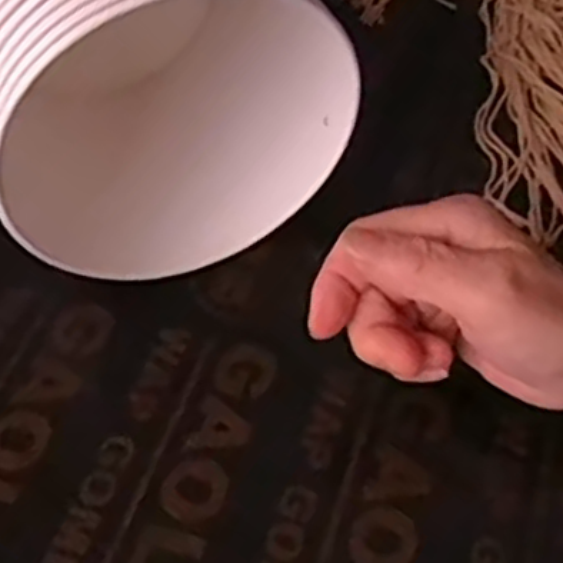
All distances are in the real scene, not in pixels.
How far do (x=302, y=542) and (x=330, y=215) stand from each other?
0.541 feet

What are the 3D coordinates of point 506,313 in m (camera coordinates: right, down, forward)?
(0.081, 0.012, 0.317)

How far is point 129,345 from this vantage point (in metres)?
0.44

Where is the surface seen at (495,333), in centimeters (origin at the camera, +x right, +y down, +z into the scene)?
(7.8, 1.9, 32.3)

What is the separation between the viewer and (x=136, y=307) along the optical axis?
454mm

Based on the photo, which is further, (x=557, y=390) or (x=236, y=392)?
(x=236, y=392)

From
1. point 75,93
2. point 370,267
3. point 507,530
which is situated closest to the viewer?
point 370,267

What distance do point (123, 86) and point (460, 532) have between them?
0.29 metres

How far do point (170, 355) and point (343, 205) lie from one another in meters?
0.12

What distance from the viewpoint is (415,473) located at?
39.6 cm

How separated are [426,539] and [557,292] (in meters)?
0.12

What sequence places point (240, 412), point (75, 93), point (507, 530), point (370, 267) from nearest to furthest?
point (370, 267) → point (507, 530) → point (240, 412) → point (75, 93)

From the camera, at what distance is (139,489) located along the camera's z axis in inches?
15.76

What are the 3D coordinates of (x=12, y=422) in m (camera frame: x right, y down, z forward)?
(-0.115, 0.060, 0.426)

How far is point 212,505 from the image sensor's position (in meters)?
0.40

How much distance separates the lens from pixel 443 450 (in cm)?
40.1

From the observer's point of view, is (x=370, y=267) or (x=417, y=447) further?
(x=417, y=447)

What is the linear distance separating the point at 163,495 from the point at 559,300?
0.609 ft

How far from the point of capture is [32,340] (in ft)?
1.48

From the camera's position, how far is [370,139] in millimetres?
492

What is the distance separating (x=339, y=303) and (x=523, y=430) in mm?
118

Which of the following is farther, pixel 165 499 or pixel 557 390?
pixel 165 499

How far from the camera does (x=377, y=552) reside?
0.38m
